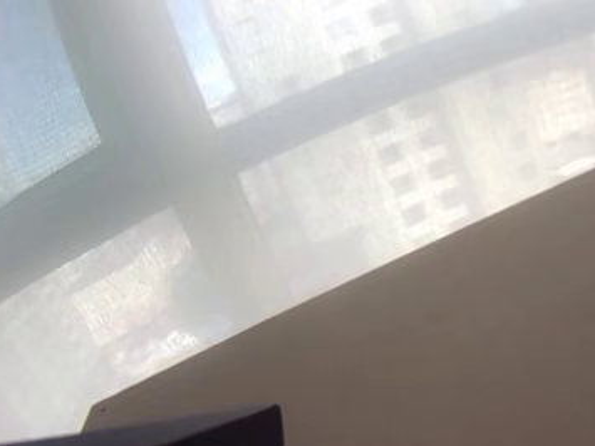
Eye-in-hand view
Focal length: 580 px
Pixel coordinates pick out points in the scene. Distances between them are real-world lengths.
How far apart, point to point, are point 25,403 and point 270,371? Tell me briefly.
The distance is about 19.9 in.

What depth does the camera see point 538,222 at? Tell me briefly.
17.7 in, roughly.

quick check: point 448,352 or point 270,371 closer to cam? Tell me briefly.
I'd say point 448,352.

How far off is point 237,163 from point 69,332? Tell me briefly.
12.2 in

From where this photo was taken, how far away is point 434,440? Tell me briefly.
About 10.4 in.

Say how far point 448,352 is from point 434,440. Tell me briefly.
Somewhere around 3.0 in.

